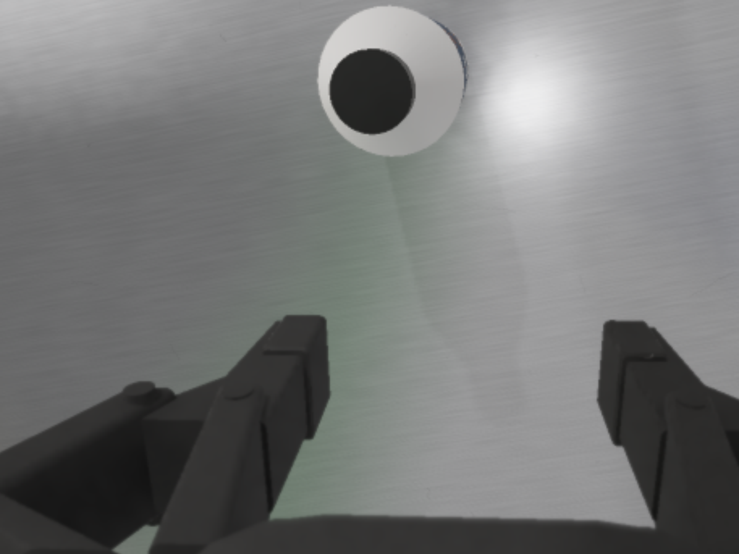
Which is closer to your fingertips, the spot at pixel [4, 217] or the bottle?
The bottle is nearer.
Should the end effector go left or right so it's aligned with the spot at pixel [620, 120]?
My answer: right.
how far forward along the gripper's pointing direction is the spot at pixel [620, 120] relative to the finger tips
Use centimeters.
The spot at pixel [620, 120]: 28.9 cm.
